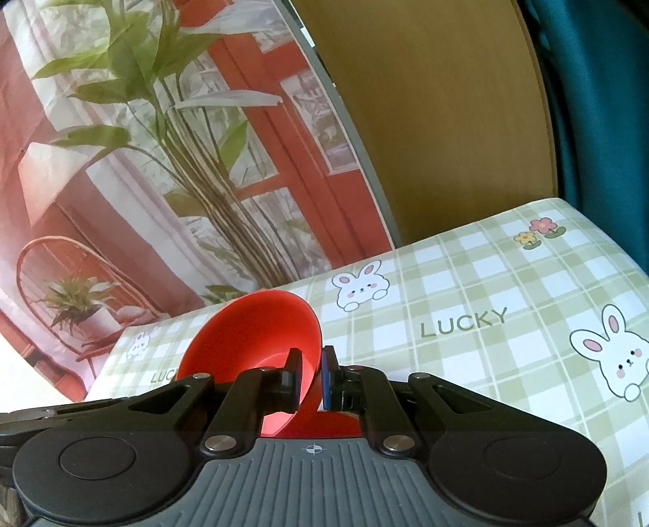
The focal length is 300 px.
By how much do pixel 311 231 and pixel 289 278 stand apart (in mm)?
114

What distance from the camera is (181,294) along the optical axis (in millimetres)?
592

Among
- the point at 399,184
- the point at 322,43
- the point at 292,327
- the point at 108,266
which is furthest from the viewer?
the point at 108,266

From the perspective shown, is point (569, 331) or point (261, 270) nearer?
point (569, 331)

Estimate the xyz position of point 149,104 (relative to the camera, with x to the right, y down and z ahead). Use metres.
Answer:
(-0.229, -0.255, 0.331)

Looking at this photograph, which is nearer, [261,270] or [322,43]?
[322,43]

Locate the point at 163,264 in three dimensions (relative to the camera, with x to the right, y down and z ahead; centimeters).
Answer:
(-28.2, -3.7, 53.5)

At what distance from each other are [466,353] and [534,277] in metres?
0.125

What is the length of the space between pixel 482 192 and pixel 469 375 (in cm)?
31.4

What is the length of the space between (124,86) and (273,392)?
46.0 cm

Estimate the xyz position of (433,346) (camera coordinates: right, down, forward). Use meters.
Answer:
(0.119, 0.062, 0.274)

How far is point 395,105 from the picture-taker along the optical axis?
1.171ft

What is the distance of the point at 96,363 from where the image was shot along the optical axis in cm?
75.6

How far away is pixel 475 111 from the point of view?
0.329 m

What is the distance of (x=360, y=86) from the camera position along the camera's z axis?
344 mm

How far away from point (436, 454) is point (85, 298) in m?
0.780

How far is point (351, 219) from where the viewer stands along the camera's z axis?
0.439 meters

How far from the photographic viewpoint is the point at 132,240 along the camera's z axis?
1.610 feet

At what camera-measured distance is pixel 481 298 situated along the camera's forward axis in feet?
0.939

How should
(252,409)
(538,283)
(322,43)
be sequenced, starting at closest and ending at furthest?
(252,409), (538,283), (322,43)

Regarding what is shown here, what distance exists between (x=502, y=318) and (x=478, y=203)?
0.815ft

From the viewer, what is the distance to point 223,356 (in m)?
0.203

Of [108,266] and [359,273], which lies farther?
[108,266]
